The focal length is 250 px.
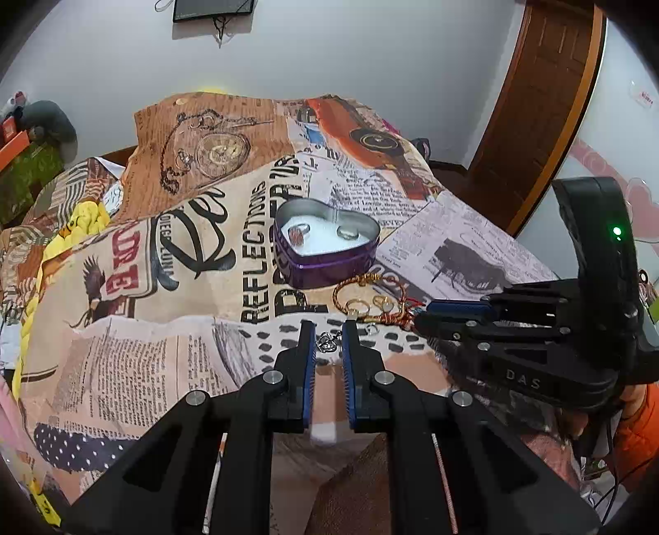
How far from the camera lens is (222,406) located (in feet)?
0.215

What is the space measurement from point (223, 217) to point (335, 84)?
1.360 metres

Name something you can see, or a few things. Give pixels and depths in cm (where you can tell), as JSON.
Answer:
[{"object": "wooden door", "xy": [540, 103]}, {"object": "small silver heart pendant", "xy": [328, 342], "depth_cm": 16.7}, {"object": "purple heart-shaped tin", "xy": [330, 272], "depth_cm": 20.3}]

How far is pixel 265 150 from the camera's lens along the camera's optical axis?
0.471m

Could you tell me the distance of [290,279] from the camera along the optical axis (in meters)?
0.203

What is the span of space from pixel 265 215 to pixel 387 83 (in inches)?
60.32

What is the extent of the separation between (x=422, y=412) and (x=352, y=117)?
78.9cm

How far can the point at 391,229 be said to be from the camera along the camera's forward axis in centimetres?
28.9

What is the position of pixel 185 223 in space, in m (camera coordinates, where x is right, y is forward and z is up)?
(-0.162, 0.247, 0.047)

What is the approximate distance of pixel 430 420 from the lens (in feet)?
0.202

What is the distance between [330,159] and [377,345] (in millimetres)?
368

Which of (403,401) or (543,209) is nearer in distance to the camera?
(403,401)

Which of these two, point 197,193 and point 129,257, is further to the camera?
point 197,193

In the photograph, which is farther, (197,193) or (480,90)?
(480,90)

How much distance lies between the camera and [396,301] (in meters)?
0.210

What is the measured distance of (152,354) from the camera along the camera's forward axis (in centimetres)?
13.6

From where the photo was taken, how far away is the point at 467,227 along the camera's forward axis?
0.316m

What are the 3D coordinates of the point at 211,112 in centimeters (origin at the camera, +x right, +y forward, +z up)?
(-28.5, 47.9, 36.8)
